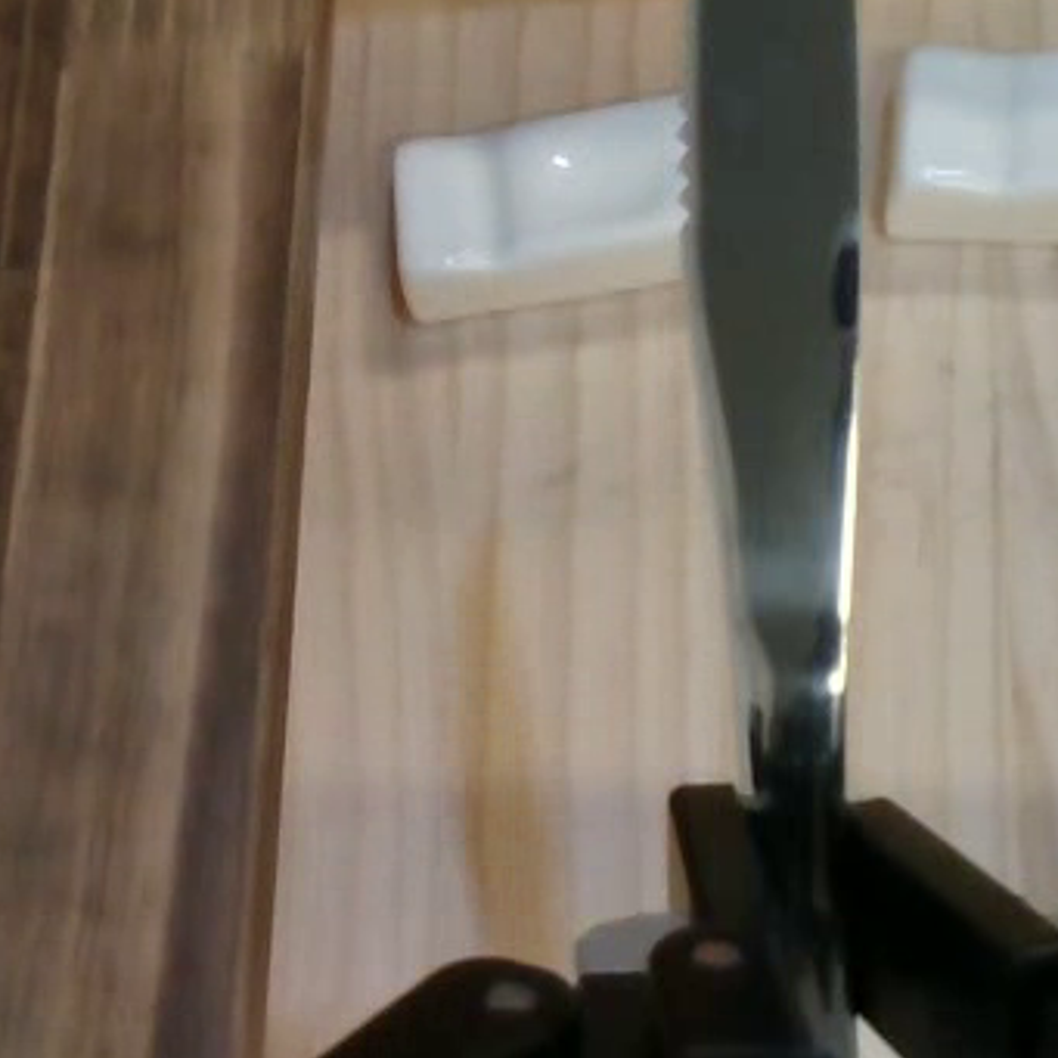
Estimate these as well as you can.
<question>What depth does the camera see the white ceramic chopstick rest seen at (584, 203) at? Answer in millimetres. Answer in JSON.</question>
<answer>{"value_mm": 444}</answer>
